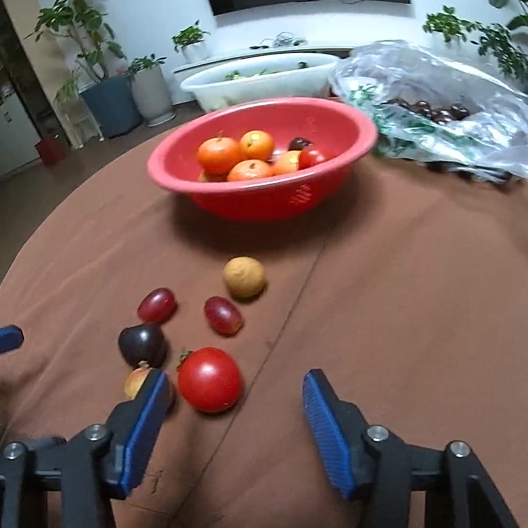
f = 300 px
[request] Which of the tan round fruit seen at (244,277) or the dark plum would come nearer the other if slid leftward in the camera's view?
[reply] the tan round fruit
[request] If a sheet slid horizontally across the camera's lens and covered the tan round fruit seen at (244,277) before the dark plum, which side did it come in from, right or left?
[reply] right
